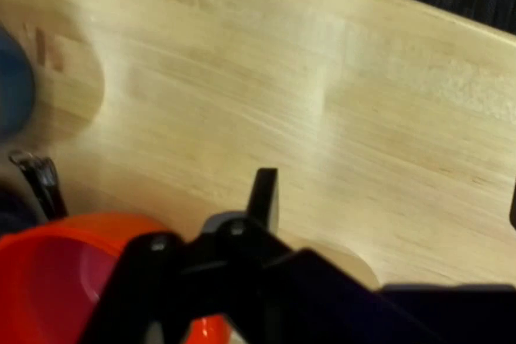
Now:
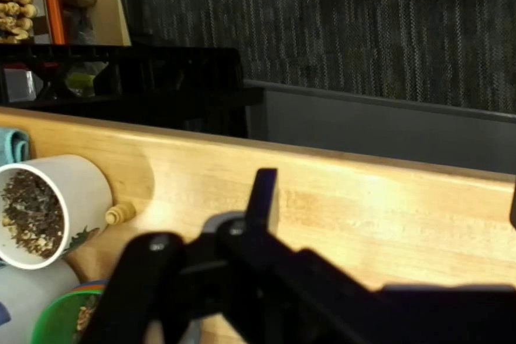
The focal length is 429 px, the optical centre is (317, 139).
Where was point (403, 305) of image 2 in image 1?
on the gripper
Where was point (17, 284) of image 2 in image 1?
out of view
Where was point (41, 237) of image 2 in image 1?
out of view
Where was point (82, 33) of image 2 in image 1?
out of view
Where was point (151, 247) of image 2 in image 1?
on the gripper
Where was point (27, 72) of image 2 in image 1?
out of view
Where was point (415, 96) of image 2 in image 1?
hidden
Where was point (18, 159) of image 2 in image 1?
out of view
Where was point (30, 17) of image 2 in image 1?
out of view
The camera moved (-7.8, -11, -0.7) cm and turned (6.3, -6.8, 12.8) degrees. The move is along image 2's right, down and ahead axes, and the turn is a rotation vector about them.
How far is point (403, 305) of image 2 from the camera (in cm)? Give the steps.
Match in image 1: it moves with the camera, so can't triangulate
Depth by eye ~ 8.4 cm
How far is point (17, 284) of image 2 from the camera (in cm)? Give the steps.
Match in image 1: out of view, so can't triangulate
Depth by eye ~ 32.7 cm
